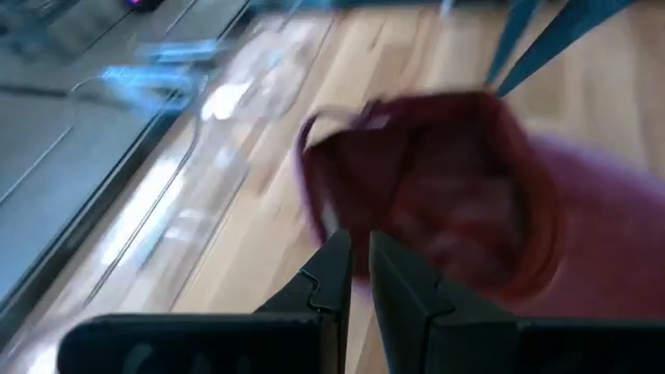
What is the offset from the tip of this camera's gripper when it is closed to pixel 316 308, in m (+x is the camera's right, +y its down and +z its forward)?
(-0.013, 0.002, -0.050)

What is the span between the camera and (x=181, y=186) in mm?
372

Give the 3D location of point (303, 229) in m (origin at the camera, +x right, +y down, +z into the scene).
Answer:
(-0.028, 0.036, 0.305)

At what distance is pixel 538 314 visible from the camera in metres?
0.22

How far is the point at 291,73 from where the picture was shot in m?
0.44

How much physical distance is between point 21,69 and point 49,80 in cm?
47.1

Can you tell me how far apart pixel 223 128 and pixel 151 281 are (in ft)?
0.63

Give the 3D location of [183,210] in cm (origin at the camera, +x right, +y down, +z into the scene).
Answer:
(-15.9, 2.2, 35.2)

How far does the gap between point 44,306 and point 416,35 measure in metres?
0.51

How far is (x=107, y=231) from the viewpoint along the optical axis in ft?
1.18

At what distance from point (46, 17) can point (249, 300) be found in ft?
10.82

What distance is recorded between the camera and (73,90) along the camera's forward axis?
2222 millimetres

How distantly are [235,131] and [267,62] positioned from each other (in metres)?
0.13

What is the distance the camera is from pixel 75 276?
337mm

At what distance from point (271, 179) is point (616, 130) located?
315 millimetres

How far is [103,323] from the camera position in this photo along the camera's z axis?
3.4cm

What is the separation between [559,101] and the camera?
12.44 inches

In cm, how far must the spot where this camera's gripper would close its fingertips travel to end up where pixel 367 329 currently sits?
15.9

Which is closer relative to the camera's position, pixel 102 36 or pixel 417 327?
pixel 417 327

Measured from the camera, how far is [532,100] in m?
0.33

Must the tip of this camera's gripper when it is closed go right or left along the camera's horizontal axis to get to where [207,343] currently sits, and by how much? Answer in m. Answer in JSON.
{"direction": "left", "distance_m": 0.023}

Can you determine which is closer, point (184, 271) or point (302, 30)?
point (184, 271)

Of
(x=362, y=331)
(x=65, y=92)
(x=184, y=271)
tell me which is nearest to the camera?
(x=362, y=331)

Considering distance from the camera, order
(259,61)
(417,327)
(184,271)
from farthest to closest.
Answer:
(259,61) → (184,271) → (417,327)

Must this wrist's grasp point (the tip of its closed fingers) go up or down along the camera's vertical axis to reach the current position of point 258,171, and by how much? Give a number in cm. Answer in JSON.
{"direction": "up", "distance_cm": 3.8}

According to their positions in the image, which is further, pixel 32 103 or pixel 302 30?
pixel 32 103

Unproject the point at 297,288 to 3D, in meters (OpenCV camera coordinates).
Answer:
(-0.007, 0.020, 0.067)
